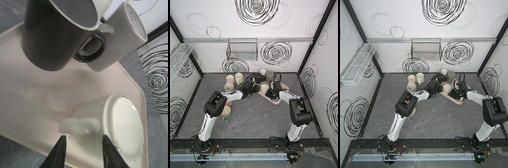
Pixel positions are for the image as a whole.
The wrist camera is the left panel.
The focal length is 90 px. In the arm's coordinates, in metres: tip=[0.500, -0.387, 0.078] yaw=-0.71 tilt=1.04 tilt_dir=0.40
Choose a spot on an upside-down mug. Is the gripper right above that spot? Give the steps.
Upside-down mug: pixel (122, 127)
Going straight down, the gripper lands at: (57, 136)
Gap right in the picture ≈ 0.048 m
Gap up in the picture ≈ 0.011 m
Picture right, in the arm's axes = (cos(yaw), sin(yaw)) = (cos(-0.71), sin(-0.71)) = (0.758, -0.652)
Picture up, in the arm's axes = (-sin(yaw), cos(yaw)) = (0.652, 0.758)
Move = gap right × picture right + gap up × picture up = 0.048 × (0.758, -0.652) + 0.011 × (0.652, 0.758) = (0.044, -0.023) m
New position = tip + move = (0.500, -0.387) + (0.044, -0.023) = (0.544, -0.410) m
Distance to move = √(0.044² + (-0.023)²) = 0.050 m
Lined up (within 0.02 m)? 0.050 ≥ 0.02, so no
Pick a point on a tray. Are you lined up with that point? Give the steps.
Tray: pixel (1, 86)
Going straight down, the gripper lands at: (57, 136)
Gap right in the picture ≈ -0.079 m
Gap up in the picture ≈ 0.056 m
Picture right, in the arm's axes = (cos(yaw), sin(yaw)) = (cos(-0.71), sin(-0.71)) = (0.758, -0.652)
Picture up, in the arm's axes = (-sin(yaw), cos(yaw)) = (0.652, 0.758)
Move = gap right × picture right + gap up × picture up = -0.079 × (0.758, -0.652) + 0.056 × (0.652, 0.758) = (-0.023, 0.094) m
New position = tip + move = (0.500, -0.387) + (-0.023, 0.094) = (0.477, -0.293) m
Distance to move = √((-0.023)² + 0.094²) = 0.097 m
Lined up (within 0.02 m)? 0.097 ≥ 0.02, so no
